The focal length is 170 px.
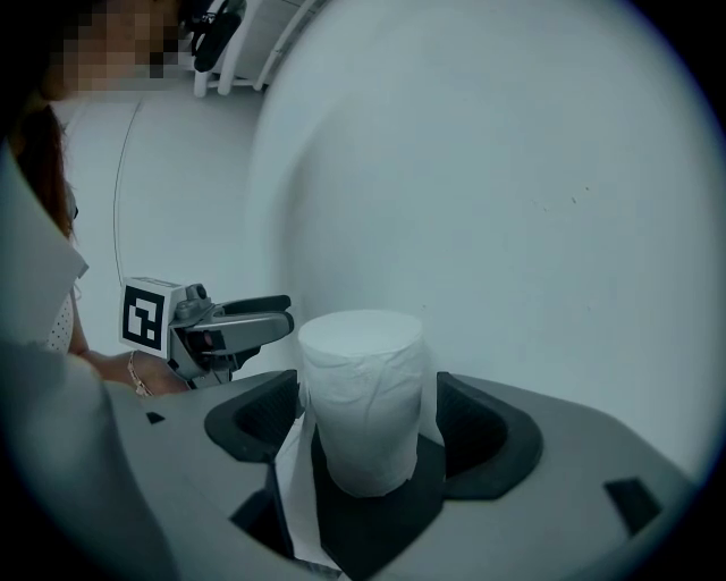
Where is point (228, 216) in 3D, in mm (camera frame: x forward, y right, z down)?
(809, -794, -429)

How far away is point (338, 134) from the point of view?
0.162 metres

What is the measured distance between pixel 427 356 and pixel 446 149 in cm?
14.4

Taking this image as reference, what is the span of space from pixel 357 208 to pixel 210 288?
1.069m

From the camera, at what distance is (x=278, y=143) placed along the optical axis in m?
0.335

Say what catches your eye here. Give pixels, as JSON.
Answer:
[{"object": "white toilet paper roll", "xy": [363, 392]}, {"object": "black holder", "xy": [374, 528]}, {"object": "loose sheet", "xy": [290, 489]}]

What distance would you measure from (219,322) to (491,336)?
230 mm

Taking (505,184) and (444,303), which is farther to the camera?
(444,303)

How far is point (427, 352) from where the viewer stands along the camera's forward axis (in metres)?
0.116

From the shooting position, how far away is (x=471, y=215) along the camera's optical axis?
0.276ft

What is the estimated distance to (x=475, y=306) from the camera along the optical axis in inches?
3.49

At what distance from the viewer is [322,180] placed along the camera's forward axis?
19.3cm

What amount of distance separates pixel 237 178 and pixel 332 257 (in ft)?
3.805

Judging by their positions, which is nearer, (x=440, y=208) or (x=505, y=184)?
(x=505, y=184)

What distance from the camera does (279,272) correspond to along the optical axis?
1.115 feet

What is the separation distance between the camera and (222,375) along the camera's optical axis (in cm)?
17.2

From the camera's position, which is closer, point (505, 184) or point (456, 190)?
point (505, 184)

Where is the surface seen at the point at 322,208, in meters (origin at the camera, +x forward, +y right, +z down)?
(0.197, -0.051, -0.100)
